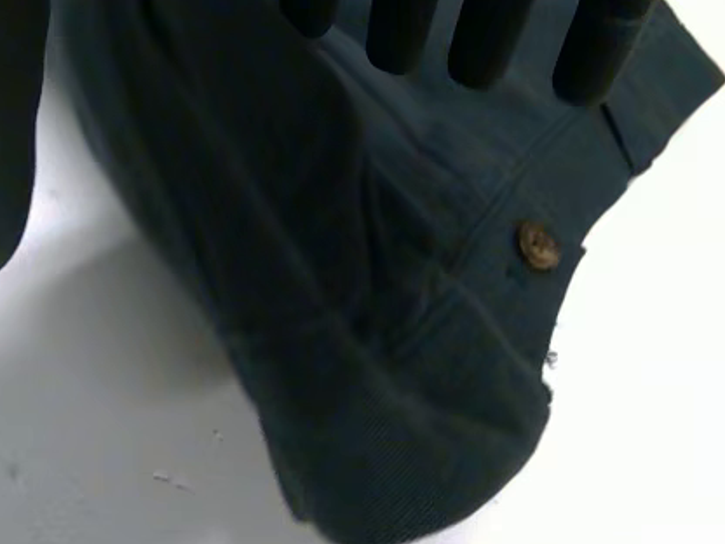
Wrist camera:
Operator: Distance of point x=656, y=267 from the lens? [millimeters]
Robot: It's about 297mm away.
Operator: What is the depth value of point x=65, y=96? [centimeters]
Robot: Around 18.8cm.
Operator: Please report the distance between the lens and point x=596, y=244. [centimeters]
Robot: It's roughly 28.3cm from the lens.
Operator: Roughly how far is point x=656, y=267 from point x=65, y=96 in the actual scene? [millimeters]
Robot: Roughly 238mm.
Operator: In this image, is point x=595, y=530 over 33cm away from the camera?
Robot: no
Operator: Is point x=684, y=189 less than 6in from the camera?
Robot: no
